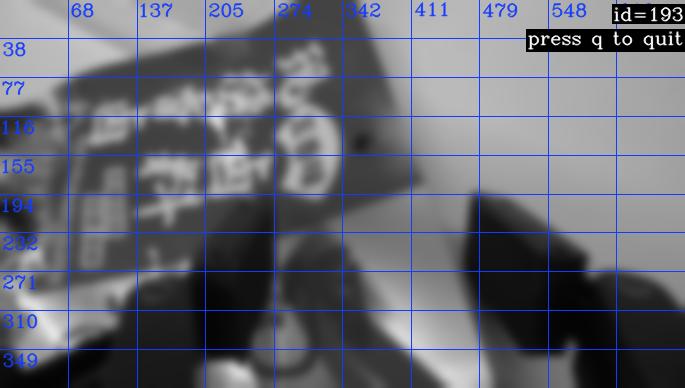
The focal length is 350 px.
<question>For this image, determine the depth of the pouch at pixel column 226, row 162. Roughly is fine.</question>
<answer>around 5 inches</answer>
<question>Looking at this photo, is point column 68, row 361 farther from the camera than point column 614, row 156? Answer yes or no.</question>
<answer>no</answer>
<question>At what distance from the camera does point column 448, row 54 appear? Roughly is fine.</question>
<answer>around 6 inches</answer>
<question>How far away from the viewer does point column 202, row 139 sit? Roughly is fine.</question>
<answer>around 5 inches</answer>
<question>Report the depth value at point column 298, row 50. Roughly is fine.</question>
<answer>around 5 inches</answer>
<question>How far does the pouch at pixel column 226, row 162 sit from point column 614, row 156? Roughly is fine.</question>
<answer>around 5 inches</answer>
